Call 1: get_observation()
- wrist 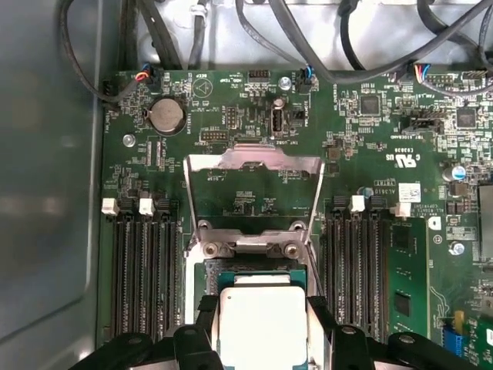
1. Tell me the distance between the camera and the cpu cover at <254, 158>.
184 millimetres
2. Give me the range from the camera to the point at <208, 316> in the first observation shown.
125 millimetres
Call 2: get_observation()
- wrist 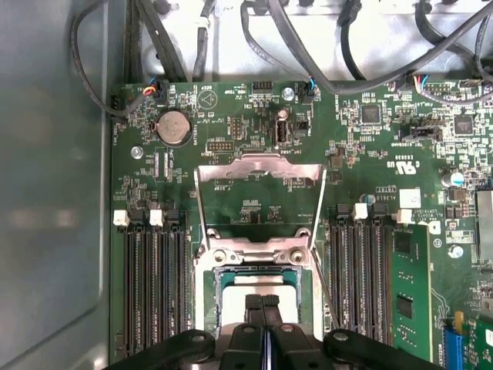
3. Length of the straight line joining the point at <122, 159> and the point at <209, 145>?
55 millimetres
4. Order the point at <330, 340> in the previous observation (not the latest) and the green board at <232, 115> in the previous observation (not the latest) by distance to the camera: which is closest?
The point at <330, 340> in the previous observation (not the latest)
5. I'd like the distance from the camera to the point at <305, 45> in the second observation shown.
208 millimetres
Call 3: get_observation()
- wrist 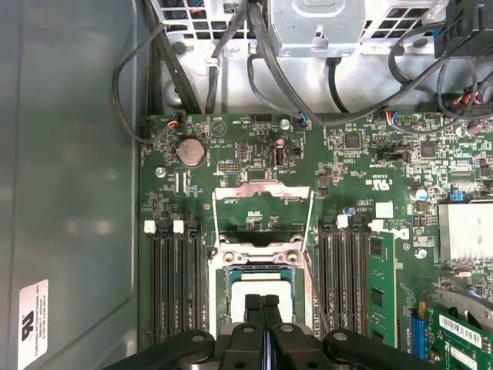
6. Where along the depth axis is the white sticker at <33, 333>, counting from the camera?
119 millimetres
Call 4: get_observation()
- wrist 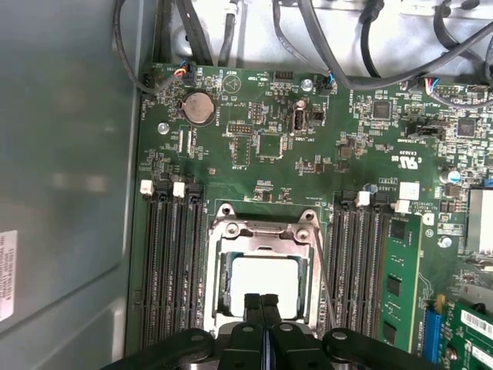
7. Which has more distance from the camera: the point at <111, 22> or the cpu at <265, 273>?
The cpu at <265, 273>
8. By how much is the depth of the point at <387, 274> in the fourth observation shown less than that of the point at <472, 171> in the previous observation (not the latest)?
36 millimetres
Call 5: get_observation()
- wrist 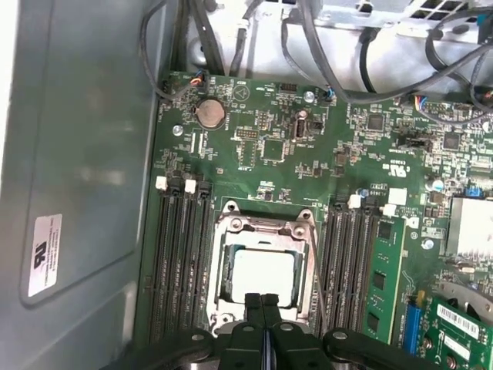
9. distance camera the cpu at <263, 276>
219 millimetres
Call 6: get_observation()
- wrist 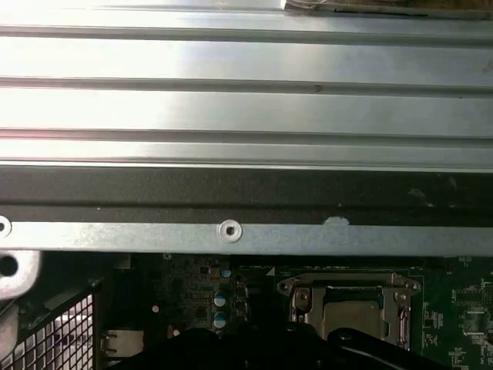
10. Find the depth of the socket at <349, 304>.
208 millimetres
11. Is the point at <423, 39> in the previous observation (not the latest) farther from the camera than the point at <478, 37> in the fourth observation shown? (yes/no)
Yes
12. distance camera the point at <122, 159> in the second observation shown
190 millimetres
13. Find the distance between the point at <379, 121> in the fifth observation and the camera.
227 millimetres
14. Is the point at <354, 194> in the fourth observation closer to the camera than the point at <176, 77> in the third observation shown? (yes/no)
Yes
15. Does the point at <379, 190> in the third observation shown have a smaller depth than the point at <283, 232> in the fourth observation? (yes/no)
No
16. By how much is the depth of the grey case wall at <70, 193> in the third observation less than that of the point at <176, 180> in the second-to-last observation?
65 millimetres
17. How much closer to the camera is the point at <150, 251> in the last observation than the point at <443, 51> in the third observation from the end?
151 millimetres
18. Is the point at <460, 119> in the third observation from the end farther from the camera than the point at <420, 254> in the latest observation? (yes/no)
Yes
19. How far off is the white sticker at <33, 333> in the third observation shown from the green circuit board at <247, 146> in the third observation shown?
168 millimetres
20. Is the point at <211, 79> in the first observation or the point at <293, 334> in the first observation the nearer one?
The point at <293, 334> in the first observation
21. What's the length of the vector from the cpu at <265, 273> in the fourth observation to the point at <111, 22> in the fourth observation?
171 millimetres
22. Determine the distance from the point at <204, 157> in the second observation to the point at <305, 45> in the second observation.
104 millimetres
